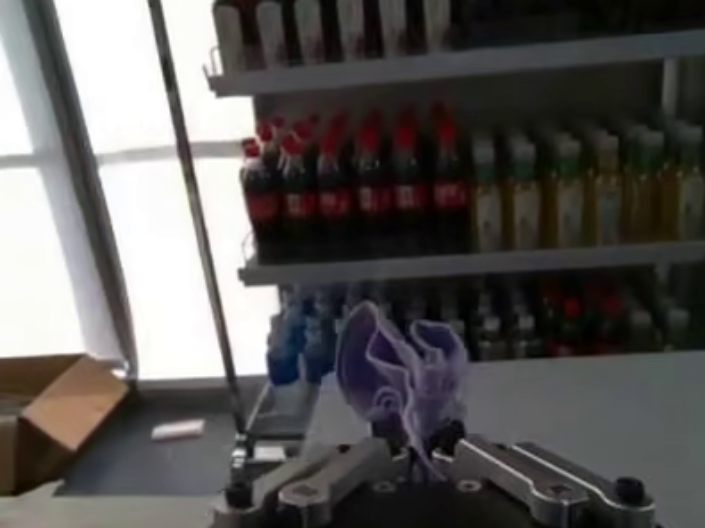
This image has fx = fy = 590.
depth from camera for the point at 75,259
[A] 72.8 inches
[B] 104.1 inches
[A]
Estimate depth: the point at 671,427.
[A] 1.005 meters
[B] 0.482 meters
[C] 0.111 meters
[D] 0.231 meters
[B]
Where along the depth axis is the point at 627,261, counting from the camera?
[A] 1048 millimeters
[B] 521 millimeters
[A]
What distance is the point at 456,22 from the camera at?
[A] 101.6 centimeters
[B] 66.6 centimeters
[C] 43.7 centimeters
[A]
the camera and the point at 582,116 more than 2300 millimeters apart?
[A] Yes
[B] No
[B]
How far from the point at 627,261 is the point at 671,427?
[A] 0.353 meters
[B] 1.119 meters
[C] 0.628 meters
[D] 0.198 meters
[C]
